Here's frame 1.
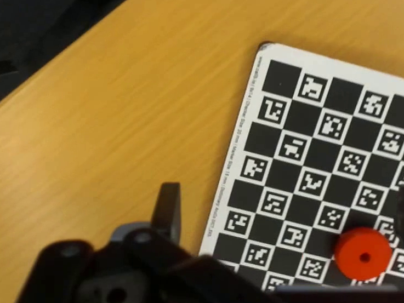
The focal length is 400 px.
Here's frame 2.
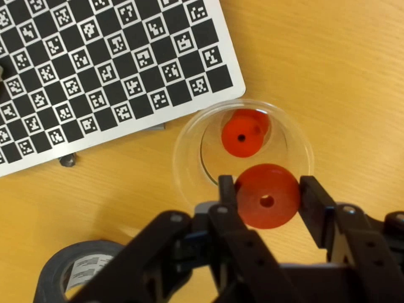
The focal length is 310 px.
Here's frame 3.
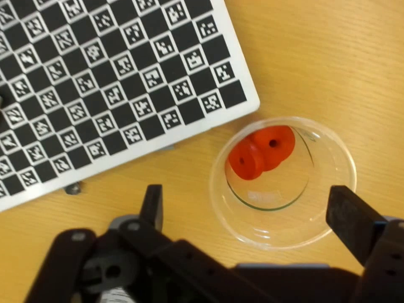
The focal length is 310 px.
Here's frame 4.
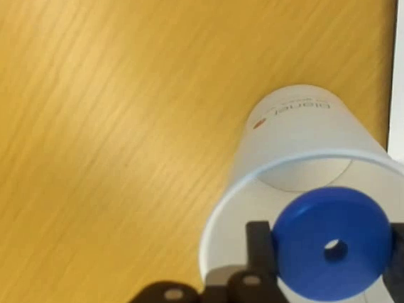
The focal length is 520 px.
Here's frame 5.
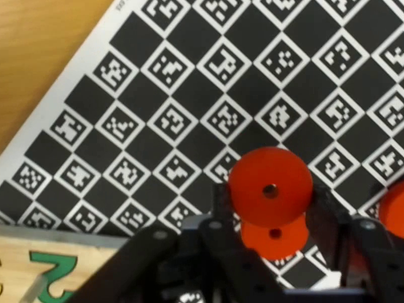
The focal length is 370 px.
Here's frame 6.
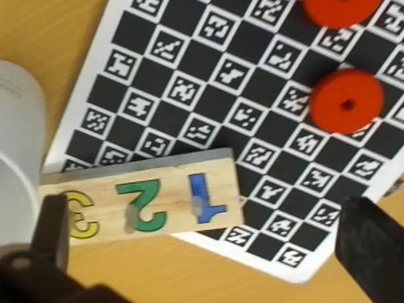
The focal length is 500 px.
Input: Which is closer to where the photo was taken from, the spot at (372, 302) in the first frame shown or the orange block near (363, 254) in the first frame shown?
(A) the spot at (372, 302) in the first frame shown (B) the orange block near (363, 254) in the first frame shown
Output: A
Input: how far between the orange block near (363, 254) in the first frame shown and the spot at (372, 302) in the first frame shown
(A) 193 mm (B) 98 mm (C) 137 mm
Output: A
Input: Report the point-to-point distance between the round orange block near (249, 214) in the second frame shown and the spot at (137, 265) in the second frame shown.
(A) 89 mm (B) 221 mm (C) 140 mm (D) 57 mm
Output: A
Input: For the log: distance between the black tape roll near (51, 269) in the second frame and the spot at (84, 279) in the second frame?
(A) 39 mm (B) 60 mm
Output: B
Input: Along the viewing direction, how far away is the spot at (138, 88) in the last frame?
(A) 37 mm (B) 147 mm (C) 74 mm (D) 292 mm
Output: D
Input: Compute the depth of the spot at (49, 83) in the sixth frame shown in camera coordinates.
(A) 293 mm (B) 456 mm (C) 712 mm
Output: A
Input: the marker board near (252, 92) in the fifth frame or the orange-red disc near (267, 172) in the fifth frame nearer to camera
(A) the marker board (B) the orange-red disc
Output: B
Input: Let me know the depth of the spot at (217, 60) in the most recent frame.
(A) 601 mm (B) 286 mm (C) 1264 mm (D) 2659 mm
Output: B
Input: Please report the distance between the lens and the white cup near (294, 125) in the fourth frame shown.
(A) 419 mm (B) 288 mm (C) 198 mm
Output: C
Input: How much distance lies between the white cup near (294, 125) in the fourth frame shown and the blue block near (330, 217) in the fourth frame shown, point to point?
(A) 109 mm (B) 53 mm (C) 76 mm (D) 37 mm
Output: B
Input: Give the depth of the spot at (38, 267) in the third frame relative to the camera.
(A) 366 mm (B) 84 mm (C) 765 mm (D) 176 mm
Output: A
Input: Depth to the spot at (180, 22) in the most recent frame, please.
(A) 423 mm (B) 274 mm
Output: B
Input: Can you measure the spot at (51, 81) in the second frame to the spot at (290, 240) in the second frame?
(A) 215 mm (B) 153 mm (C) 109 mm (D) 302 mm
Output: D
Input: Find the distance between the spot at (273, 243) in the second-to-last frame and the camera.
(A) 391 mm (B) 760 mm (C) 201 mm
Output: C
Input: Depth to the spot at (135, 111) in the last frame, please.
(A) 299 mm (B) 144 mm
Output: A
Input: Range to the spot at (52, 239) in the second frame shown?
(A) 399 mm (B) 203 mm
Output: A
